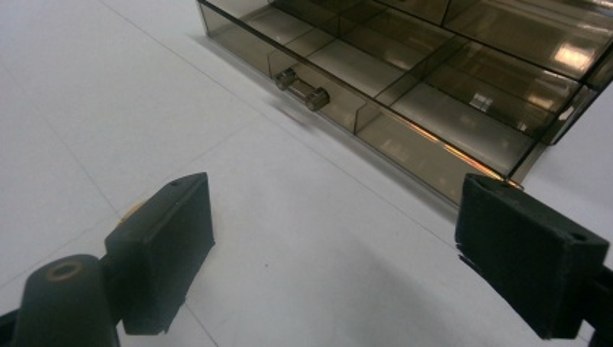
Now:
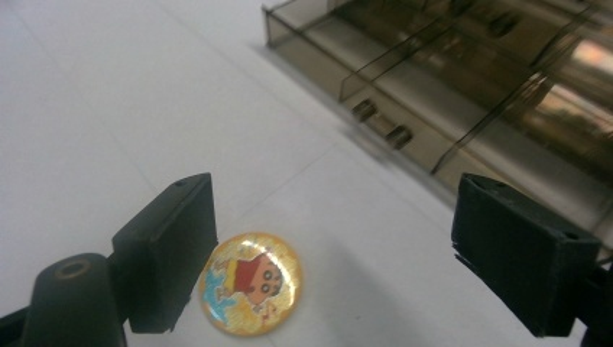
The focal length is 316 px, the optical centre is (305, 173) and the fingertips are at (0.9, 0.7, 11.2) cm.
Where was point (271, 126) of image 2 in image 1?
[201, 102]
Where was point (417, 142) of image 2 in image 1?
[335, 102]
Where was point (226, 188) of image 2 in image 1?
[150, 158]
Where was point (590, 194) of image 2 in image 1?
[507, 144]
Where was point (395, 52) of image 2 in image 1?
[320, 28]
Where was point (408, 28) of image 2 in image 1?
[338, 8]
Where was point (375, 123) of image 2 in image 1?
[296, 88]
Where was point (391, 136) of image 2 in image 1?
[310, 98]
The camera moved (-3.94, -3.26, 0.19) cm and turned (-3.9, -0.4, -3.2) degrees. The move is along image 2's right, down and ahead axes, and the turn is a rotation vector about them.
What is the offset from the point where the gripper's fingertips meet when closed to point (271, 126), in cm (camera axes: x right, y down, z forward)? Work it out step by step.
Match in image 1: (201, 102)
Lens distortion: small
Without the rotation = (201, 102) rotated by (3.9, 0.4, 3.2) degrees = (206, 73)
Disparity in x = 206 - 271 = -65 px
Pixels from centre = 206 - 305 = -99 px
Depth = (focal length * move right - pixels from centre * move ahead) / disparity = (316 * (-3.94) - (-99) * 0.19) / (-65) = (-1245.04 - (-18.81)) / (-65) = -1226.23 / (-65) = 18.9 cm
Right of the camera = (x - centre x) * depth / focal length = (271 - 305) * 18.9 / 316 = -2.0 cm
Down from the camera = (y - centre y) * depth / focal length = (126 - 173) * 18.9 / 316 = -2.8 cm
Offset = (right, down, depth) - fingertips = (-2.0, -2.8, 18.9) - (0.9, 0.7, 11.2) = (-2.9, -3.5, 7.7) cm
Between the fingers? no
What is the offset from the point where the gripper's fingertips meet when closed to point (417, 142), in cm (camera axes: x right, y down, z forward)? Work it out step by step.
Match in image 1: (335, 102)
Lens distortion: small
Without the rotation = (335, 102) rotated by (3.9, 0.4, 3.2) degrees = (342, 81)
Disparity in x = 342 - 417 = -75 px
Pixels from centre = 342 - 305 = 37 px
Depth = (focal length * move right - pixels from centre * move ahead) / disparity = (316 * (-3.94) - 37 * 0.19) / (-75) = (-1245.04 - 7.03) / (-75) = -1252.07 / (-75) = 16.7 cm
Right of the camera = (x - centre x) * depth / focal length = (417 - 305) * 16.7 / 316 = 5.9 cm
Down from the camera = (y - centre y) * depth / focal length = (142 - 173) * 16.7 / 316 = -1.6 cm
Offset = (right, down, depth) - fingertips = (5.9, -1.6, 16.7) - (0.9, 0.7, 11.2) = (5.0, -2.3, 5.5) cm
Between the fingers? no
